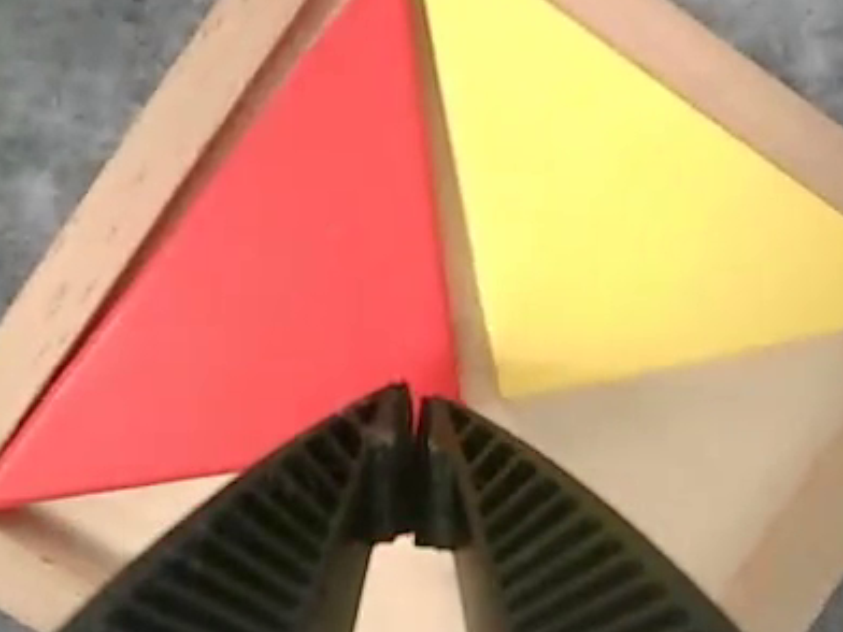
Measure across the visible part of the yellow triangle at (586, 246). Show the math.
Real size ~ 4.6 cm
Edges: (497, 371), (689, 104)
Apparent size = sqrt((689 - 497)**2 + (371 - 104)**2) = 329 px
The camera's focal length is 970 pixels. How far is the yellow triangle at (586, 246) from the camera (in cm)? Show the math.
Depth = focal length * real size / apparent size = 970 * 4.6 / 329 = 13.6 cm
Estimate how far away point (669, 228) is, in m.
0.137
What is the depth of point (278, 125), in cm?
13.2
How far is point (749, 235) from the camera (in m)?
0.138
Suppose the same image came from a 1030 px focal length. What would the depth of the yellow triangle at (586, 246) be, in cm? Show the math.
Depth = focal length * real size / apparent size = 1030 * 4.6 / 329 = 14.4 cm
